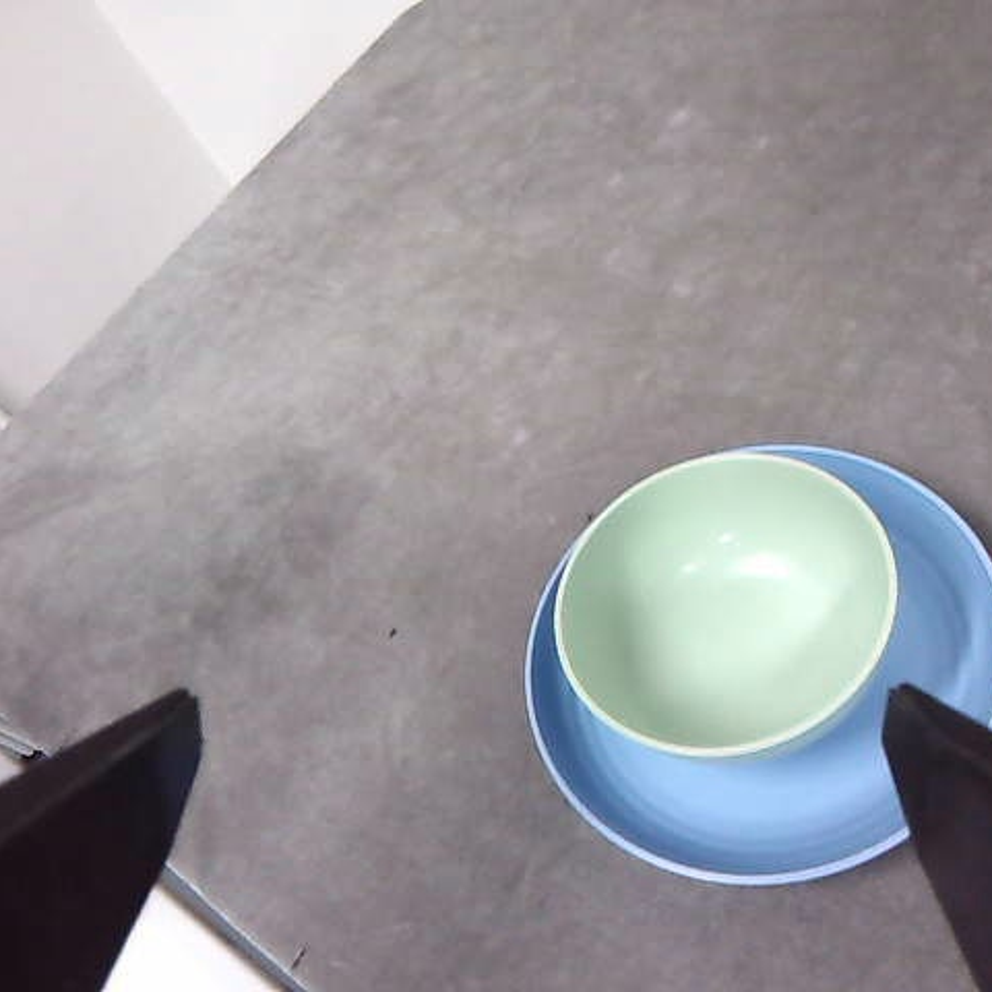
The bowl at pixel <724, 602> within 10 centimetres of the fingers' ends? No.
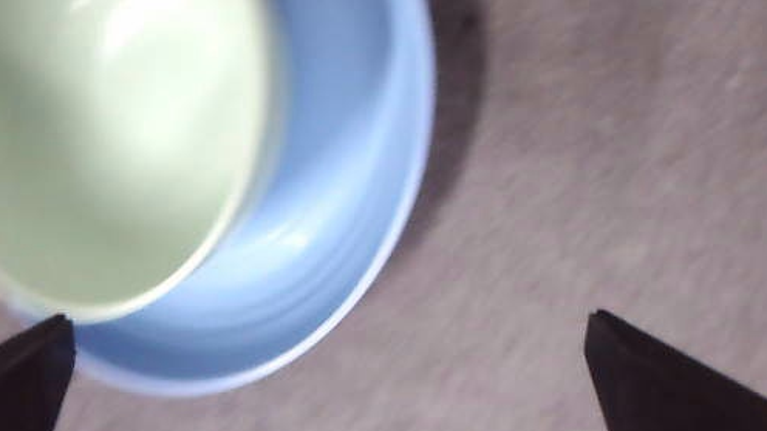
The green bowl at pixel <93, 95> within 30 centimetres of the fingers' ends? Yes.
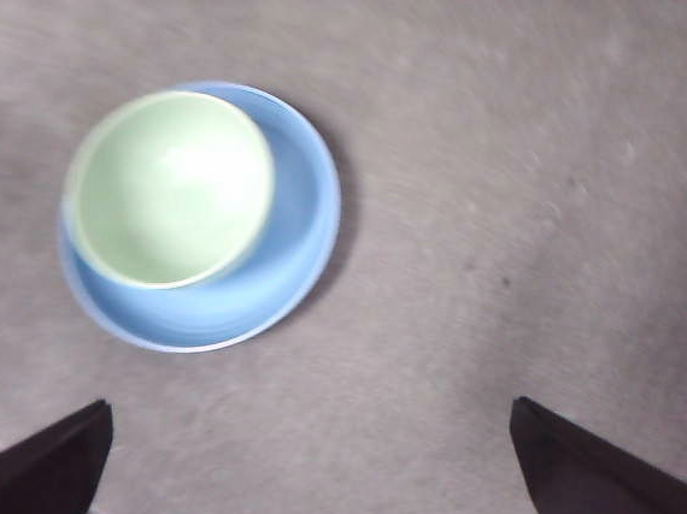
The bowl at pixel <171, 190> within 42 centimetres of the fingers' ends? Yes.
